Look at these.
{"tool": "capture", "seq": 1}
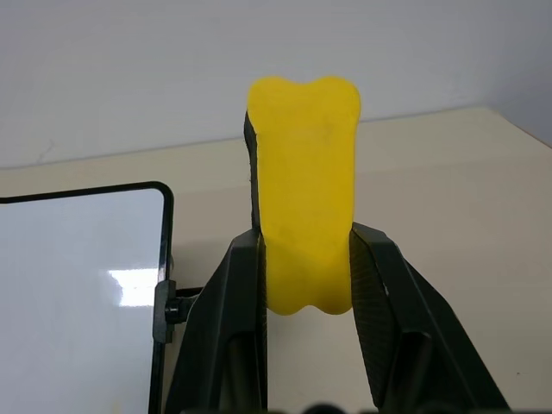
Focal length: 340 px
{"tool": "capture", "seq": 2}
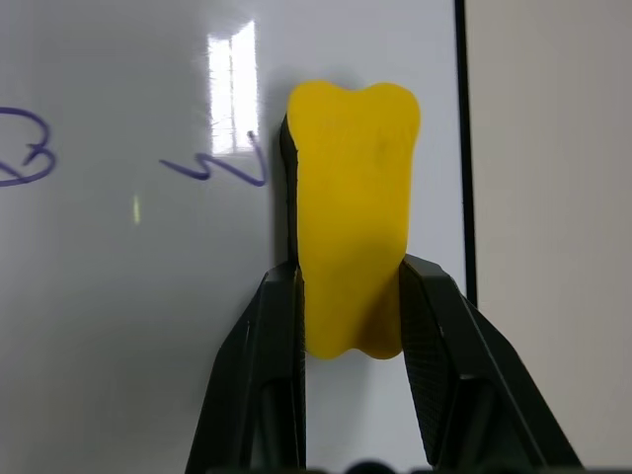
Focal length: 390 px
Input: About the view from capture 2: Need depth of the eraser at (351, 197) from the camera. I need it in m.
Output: Approx. 0.09m.
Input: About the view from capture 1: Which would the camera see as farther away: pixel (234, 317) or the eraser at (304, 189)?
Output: The eraser at (304, 189).
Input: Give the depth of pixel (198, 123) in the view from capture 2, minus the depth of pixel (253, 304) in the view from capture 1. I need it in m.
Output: 0.04m.
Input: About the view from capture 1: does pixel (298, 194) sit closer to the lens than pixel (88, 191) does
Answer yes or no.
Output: Yes.
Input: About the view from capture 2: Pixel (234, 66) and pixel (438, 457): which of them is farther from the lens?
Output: Pixel (234, 66).
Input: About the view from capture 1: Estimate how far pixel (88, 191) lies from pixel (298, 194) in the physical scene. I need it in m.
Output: Approx. 0.17m.
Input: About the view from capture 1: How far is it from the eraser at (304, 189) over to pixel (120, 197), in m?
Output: Approx. 0.15m.
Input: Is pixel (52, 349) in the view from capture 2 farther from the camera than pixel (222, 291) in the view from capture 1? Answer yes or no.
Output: Yes.
